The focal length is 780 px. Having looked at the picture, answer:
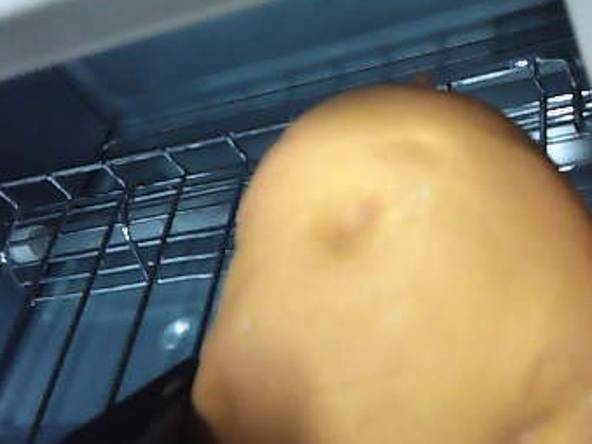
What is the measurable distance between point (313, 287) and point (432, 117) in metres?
0.026

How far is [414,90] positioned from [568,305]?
0.034 m

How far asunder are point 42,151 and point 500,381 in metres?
0.328

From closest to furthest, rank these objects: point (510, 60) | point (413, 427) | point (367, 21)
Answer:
point (413, 427) < point (510, 60) < point (367, 21)

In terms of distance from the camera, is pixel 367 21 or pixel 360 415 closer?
pixel 360 415

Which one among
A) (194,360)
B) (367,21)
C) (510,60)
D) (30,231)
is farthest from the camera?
(30,231)

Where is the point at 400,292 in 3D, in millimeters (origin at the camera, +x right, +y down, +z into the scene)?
(12, 8, 90)

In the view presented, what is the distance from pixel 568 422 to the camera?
0.308 ft

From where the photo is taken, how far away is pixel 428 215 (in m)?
0.091

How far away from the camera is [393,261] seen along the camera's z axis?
0.091 m

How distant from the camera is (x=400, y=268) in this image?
0.090 metres

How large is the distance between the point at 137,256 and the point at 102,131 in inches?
3.91

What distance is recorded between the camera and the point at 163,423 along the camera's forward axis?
10.9 cm

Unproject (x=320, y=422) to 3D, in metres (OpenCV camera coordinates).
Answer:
(0.003, 0.023, 0.092)

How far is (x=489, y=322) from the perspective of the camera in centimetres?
8.9

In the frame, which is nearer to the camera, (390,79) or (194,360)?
(194,360)

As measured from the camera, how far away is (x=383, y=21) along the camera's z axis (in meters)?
0.345

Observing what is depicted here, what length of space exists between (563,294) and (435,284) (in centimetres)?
1.7

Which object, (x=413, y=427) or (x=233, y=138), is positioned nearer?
(x=413, y=427)

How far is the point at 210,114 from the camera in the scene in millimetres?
389

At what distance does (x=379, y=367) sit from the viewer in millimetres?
90

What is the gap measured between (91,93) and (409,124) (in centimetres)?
33.1

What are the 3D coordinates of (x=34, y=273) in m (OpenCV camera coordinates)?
(-0.113, 0.023, 0.365)
